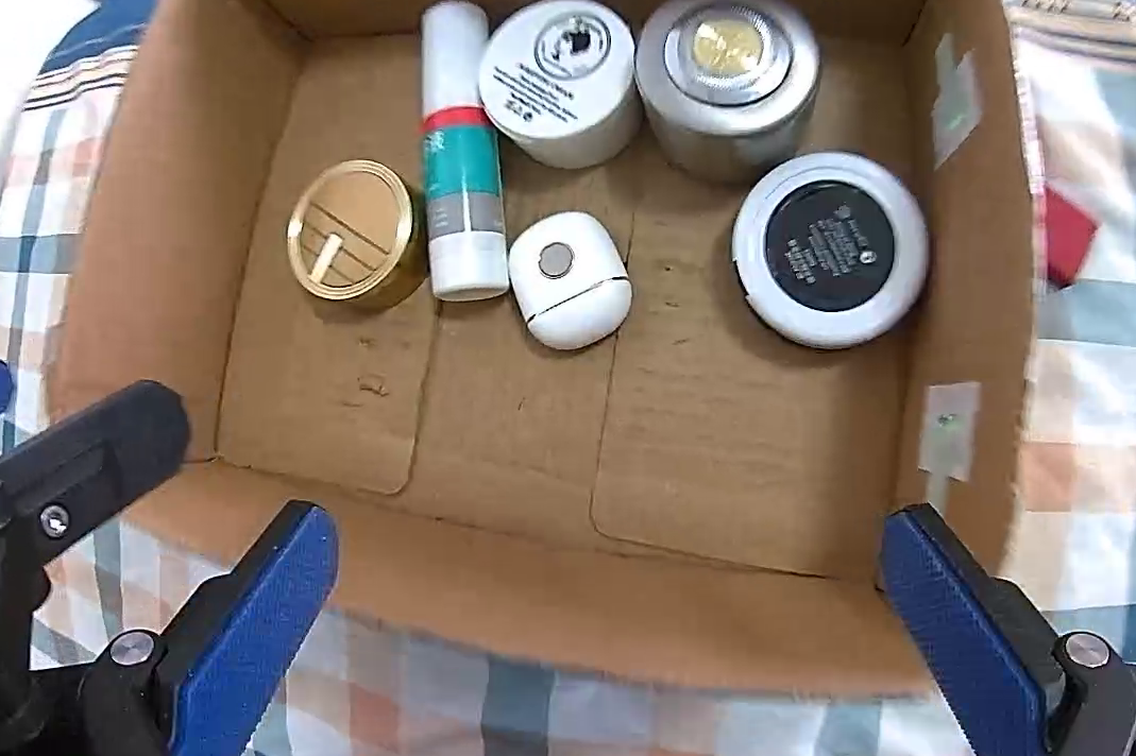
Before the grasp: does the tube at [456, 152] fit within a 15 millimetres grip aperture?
no
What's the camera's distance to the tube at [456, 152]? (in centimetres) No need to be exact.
26 centimetres
